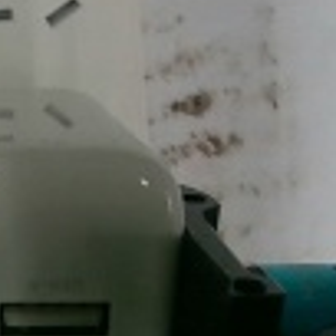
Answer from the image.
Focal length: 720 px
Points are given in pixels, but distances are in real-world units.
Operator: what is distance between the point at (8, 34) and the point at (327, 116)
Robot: 9.2 centimeters
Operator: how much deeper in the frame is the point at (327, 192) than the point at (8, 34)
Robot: 5.9 centimeters
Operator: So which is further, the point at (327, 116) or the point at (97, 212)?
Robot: The point at (327, 116)
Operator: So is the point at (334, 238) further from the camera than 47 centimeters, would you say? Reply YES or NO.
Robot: NO
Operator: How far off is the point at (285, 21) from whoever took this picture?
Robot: 19.8 centimeters
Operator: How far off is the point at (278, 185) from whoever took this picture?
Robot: 20.0 centimeters
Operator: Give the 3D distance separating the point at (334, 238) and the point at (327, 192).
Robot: 1.3 centimeters
